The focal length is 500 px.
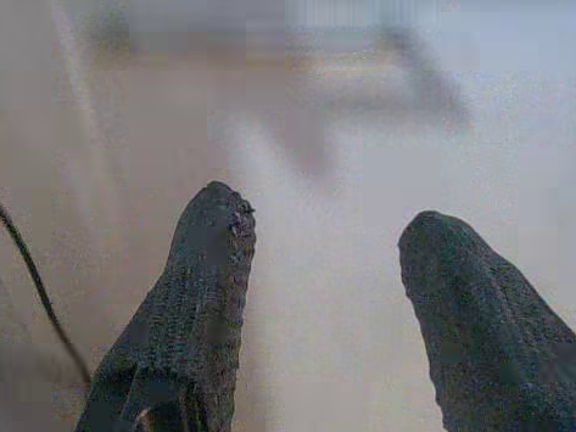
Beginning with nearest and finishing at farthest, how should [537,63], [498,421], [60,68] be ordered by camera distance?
[498,421], [537,63], [60,68]

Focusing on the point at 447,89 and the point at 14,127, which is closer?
the point at 447,89

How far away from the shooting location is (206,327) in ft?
0.218

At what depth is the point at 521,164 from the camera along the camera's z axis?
34.5cm

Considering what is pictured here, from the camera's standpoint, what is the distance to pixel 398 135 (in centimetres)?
34.6

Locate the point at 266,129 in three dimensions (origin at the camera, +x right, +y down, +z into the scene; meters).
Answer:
(-0.016, -0.063, 0.361)

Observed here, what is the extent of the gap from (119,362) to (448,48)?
29.3 cm

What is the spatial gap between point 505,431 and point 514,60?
0.951 ft

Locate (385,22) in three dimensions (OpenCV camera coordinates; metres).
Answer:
(0.059, -0.117, 0.297)

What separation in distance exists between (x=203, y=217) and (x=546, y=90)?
0.294 m

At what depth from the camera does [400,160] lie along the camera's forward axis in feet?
1.173

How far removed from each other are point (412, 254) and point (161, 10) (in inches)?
10.99

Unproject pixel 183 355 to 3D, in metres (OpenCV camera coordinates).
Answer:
(-0.013, 0.017, 0.062)

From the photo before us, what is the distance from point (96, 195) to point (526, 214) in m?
0.351

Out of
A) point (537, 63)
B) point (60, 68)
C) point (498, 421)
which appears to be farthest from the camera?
point (60, 68)

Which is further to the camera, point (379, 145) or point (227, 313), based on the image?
point (379, 145)

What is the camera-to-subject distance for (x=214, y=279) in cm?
7.3

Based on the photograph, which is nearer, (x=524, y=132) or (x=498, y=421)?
(x=498, y=421)

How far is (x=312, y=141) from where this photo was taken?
0.361m

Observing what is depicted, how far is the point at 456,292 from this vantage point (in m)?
0.077

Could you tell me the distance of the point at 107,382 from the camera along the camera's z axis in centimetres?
6.3

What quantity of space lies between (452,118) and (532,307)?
0.283 metres

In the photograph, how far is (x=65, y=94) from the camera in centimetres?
37.5
